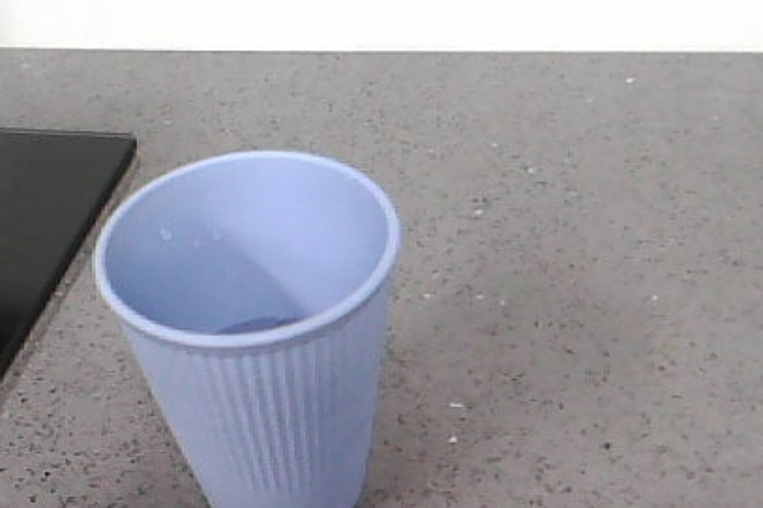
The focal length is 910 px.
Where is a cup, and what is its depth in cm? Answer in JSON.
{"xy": [246, 267], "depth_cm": 28.5}
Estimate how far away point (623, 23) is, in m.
0.497
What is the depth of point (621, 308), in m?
0.362
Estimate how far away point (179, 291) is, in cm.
28.1
